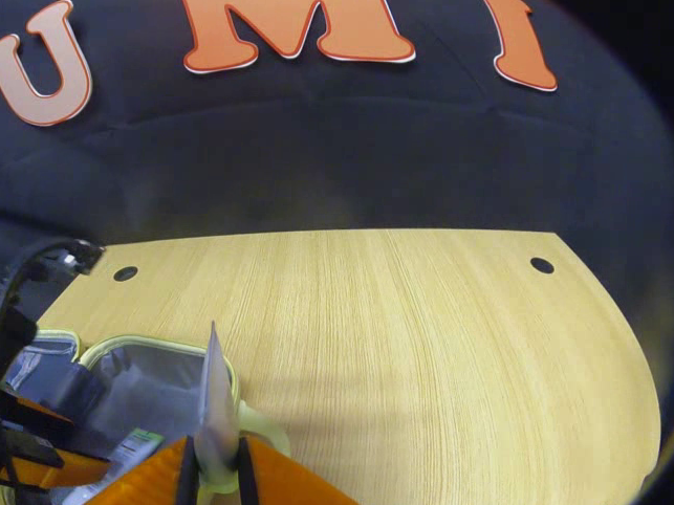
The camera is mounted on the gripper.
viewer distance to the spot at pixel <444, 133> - 56.9 centimetres
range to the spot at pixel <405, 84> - 50.1 centimetres
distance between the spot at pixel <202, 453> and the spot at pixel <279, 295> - 44.5 centimetres
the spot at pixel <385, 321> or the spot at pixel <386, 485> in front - The spot at pixel <386, 485>
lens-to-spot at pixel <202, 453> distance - 10.0 centimetres
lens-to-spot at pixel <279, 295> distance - 54.2 centimetres
